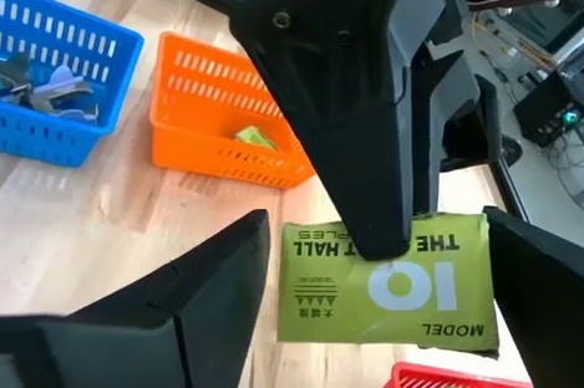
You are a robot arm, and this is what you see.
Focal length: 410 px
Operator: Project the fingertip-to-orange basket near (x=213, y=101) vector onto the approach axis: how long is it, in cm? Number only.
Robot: 28.6
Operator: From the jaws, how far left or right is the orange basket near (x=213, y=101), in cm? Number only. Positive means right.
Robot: -13.6
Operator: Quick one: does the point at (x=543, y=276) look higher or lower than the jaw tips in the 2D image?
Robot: lower
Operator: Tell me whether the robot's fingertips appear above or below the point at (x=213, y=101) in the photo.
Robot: below
